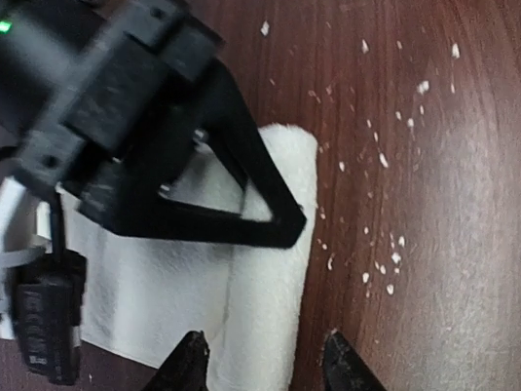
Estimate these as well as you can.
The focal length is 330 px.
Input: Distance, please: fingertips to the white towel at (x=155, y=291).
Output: Close to 10.4 cm.
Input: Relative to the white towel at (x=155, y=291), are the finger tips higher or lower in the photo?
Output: In the photo, the finger tips appear lower than the white towel at (x=155, y=291).
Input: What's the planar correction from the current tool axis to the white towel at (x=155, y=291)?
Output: It's 6.2 cm to the left and 4.5 cm down in the gripper's frame.
